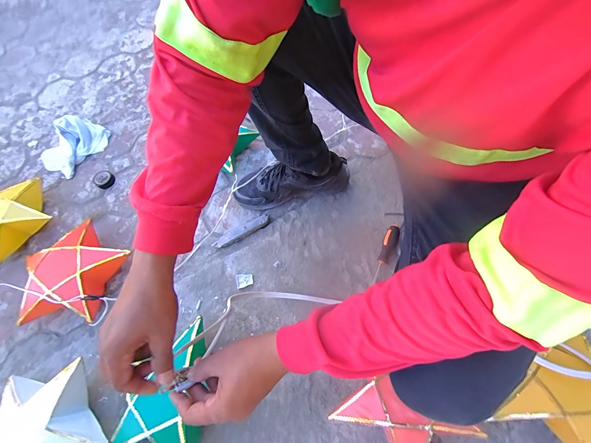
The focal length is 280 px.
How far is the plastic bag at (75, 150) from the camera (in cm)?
86.0
